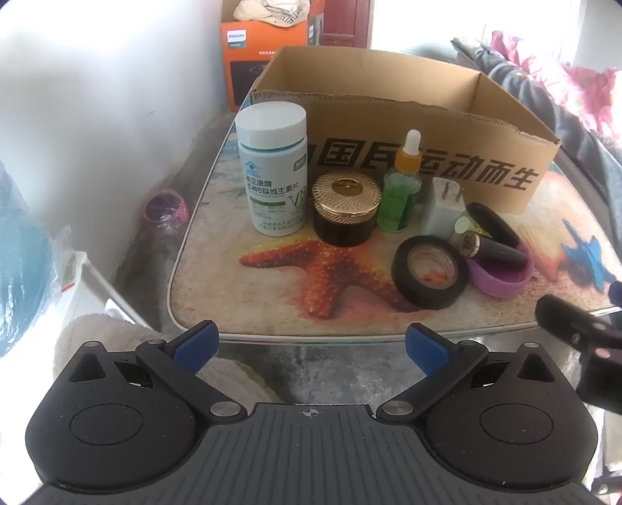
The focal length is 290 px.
Q: Which of the gold-lidded dark jar or the white charger plug could be slid left, as the camera sees it, without getting any closer to the other?
A: the gold-lidded dark jar
Q: Which way, right or left, should the view swing so the shot moves off the purple lid and onto the gold-lidded dark jar?
A: left
Q: If y grows downward from the top of the photo, does the white vitamin bottle near <272, 171> have a bigger y than the purple lid?
A: no
Q: Horizontally speaking, is the white vitamin bottle near <272, 171> between the purple lid and the left edge of the image?
A: yes
Q: Turn this picture through a half turn: is the black tape roll then on the left or right of it?
A: left
Q: If the wrist camera rolled 180 degrees about its lens axis, on which side of the white vitamin bottle near <272, 171> would the white charger plug appear, right or left?
A: left
